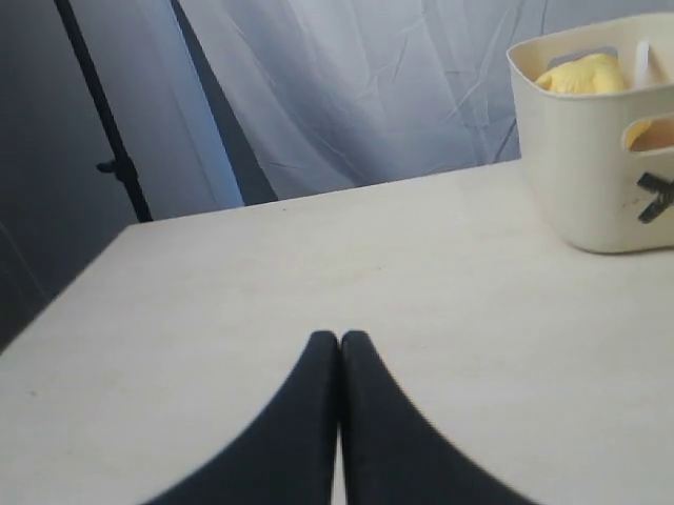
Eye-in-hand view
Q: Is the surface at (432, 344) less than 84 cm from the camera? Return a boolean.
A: true
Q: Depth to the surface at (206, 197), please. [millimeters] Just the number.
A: 1070
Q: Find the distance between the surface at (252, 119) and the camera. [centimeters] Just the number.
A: 92.2
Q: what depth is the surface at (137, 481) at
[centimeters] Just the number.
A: 34.6
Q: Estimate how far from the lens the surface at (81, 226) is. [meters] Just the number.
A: 1.111
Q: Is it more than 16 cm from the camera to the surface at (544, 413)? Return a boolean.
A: true
